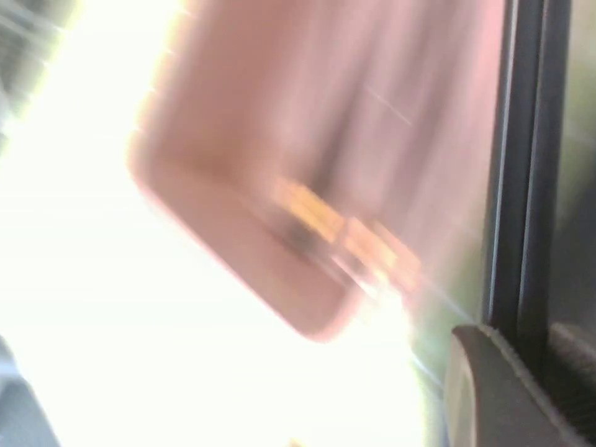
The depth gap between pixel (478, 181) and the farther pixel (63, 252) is 234 mm.
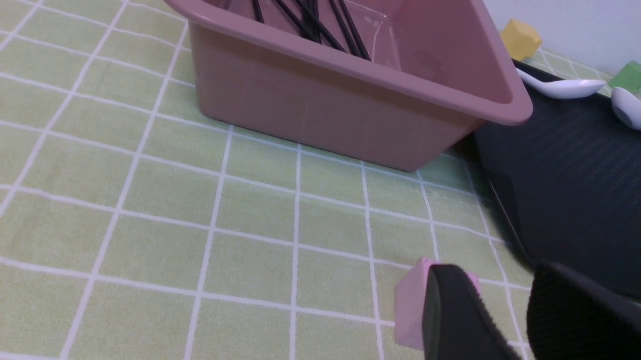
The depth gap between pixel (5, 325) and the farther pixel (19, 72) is 87 mm.
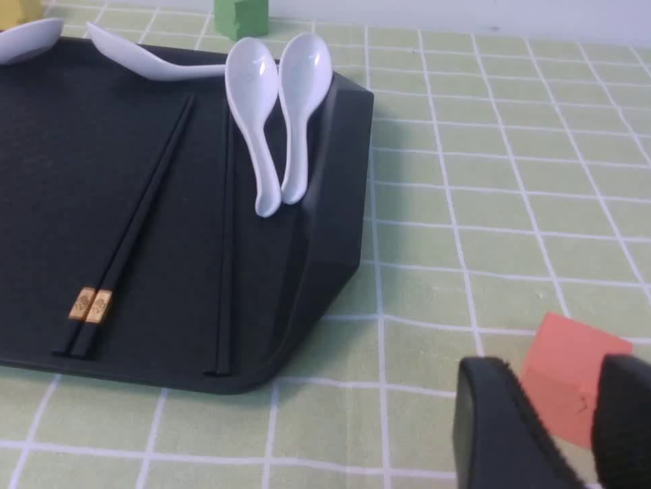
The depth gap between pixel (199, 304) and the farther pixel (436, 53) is 245 mm.
